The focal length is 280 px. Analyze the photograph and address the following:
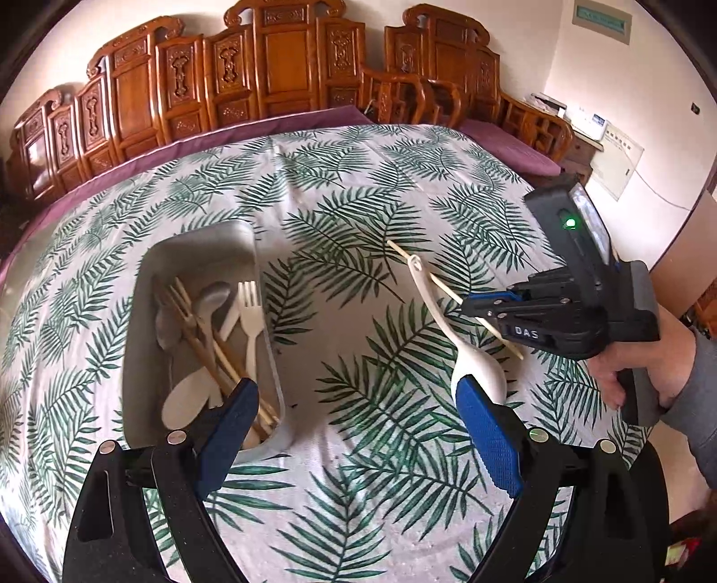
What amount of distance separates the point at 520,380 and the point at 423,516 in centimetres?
15.2

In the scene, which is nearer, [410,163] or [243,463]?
[243,463]

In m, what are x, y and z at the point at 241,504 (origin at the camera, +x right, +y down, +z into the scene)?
(-0.085, 0.146, 0.149)

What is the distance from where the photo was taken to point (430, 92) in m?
0.593

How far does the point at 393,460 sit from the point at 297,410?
83mm

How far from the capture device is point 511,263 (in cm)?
31.5

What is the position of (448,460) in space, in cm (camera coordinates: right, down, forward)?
(7.0, 12.0, 18.0)

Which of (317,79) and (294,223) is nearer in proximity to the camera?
(294,223)

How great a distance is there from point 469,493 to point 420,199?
37.0cm

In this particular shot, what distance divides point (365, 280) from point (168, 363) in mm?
211

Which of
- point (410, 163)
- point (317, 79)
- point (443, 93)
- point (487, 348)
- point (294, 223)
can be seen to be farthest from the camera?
point (317, 79)

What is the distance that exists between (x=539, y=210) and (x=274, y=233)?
0.280 meters

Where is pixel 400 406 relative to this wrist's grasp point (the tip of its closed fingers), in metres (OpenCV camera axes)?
(0.034, 0.045, 0.076)

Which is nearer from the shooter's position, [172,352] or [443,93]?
[172,352]

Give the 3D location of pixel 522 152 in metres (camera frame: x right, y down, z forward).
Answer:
(0.691, -0.641, 0.877)

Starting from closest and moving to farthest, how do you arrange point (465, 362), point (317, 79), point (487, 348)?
point (465, 362) < point (487, 348) < point (317, 79)

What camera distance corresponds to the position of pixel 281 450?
0.563ft

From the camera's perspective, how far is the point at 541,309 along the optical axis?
0.168m

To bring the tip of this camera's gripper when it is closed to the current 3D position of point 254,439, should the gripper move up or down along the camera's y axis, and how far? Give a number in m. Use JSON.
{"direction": "down", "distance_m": 0.063}

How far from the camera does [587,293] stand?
0.126m

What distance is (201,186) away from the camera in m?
0.382

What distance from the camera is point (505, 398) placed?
20.2cm

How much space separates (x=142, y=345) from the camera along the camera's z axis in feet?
0.595

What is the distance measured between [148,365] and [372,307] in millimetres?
214

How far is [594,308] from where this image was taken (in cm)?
12.8

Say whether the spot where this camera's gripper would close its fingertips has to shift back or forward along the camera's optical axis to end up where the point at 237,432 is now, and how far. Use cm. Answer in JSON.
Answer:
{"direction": "back", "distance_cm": 4.2}

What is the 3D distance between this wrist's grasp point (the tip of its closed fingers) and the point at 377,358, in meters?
0.101
